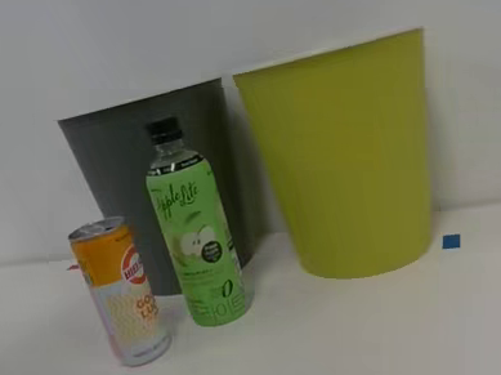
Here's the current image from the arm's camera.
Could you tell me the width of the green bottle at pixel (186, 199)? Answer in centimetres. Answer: Around 6.0cm
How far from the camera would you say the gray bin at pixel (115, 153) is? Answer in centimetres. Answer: Around 52.7cm
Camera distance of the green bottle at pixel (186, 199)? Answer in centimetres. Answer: Around 46.2cm
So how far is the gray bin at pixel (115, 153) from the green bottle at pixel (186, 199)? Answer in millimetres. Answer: Around 120mm
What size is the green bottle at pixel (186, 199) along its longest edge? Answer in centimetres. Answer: Around 20.5cm
